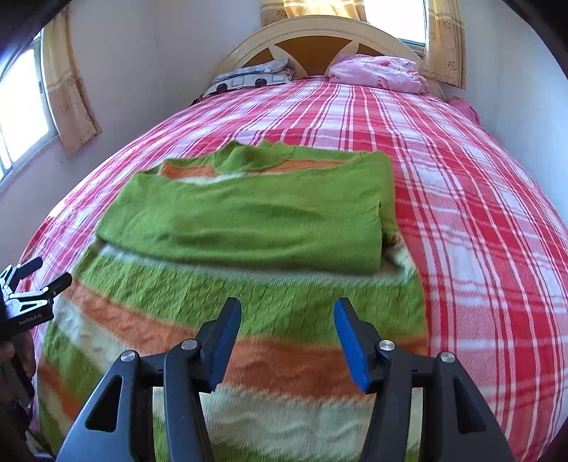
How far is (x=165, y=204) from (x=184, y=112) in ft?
3.208

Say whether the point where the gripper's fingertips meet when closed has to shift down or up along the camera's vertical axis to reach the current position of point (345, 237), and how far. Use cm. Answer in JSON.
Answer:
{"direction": "up", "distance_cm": 4.2}

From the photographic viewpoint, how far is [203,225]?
0.647 feet

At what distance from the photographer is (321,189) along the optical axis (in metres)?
0.233

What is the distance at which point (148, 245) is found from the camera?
19.8 cm

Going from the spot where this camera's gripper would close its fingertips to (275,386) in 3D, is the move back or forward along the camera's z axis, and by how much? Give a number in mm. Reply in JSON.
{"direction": "back", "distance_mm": 25}

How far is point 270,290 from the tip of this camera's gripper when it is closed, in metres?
0.027

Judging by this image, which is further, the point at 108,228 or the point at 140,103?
the point at 140,103

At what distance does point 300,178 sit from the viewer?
0.252 m

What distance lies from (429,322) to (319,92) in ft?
3.019

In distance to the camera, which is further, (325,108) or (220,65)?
(220,65)

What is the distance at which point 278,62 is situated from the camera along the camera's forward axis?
1.108m

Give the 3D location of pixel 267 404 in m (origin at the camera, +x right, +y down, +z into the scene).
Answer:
(-0.010, 0.088, 0.097)

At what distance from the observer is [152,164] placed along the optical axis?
406 millimetres

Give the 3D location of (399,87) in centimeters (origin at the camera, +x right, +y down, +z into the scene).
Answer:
(60.0, -82.5, 80.4)

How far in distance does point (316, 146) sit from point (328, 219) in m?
0.204

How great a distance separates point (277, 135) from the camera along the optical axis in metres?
0.378

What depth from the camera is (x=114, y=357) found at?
0.400ft

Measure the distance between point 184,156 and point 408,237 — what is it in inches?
16.84

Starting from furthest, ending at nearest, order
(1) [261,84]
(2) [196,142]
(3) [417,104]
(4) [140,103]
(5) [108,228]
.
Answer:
(4) [140,103] → (1) [261,84] → (3) [417,104] → (2) [196,142] → (5) [108,228]

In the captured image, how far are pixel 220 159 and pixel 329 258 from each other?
0.273m

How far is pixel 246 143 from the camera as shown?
381 millimetres

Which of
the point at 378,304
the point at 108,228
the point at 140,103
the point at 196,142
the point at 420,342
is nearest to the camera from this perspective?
the point at 420,342

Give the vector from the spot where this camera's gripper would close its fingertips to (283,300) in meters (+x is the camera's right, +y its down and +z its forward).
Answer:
(-0.002, 0.001, 0.016)

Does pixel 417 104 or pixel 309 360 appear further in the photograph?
pixel 417 104

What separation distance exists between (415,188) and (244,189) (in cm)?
21.3

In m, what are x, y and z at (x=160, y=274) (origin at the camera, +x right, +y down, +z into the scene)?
(-0.116, 0.027, 0.176)
